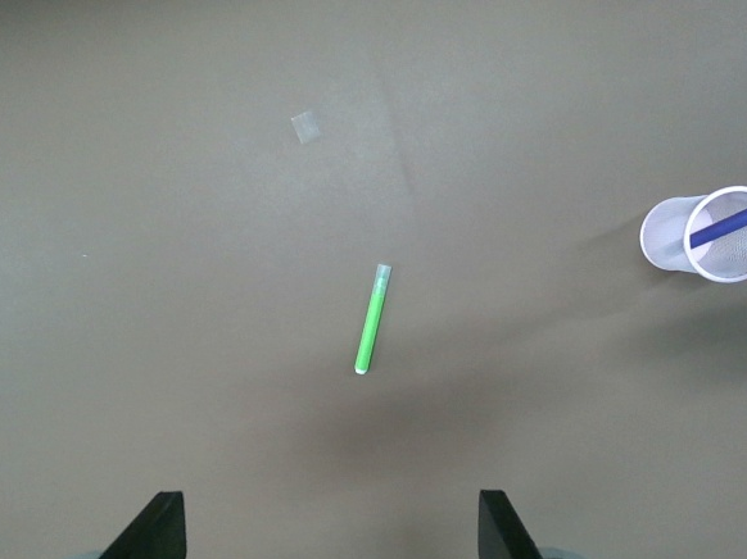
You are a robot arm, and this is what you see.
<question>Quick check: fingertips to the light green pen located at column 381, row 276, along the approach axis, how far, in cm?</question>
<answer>roughly 41.5 centimeters</answer>
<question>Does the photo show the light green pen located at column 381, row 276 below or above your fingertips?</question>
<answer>above</answer>
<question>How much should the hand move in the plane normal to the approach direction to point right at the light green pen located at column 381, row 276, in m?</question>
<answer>right: 0.029 meters / up: 0.069 meters</answer>
